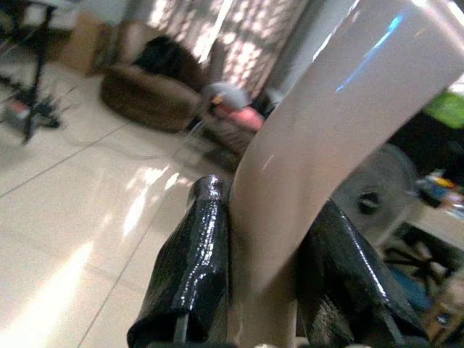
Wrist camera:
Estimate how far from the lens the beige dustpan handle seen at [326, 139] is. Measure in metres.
0.060m
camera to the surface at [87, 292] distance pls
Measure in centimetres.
90.9cm
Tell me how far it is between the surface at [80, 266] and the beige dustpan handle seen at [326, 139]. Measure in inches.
42.9in
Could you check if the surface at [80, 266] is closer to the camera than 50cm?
nope
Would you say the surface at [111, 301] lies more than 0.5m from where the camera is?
yep
